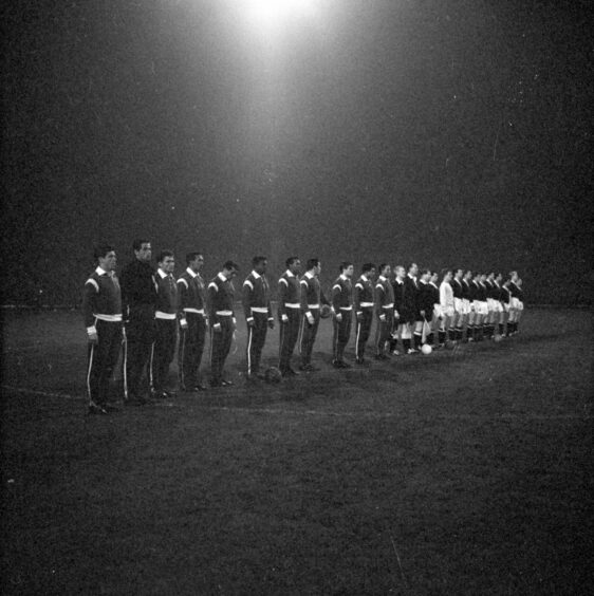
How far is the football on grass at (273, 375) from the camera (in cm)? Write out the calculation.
Opposite edges: (263, 375), (282, 375)
Actual size ≈ 34.0 cm
Apparent size = 282 - 263 = 19 px
Focal length ≈ 650 px
Depth = focal length * actual size / apparent size = 650 * 34.0 / 19 = 1163.2 cm
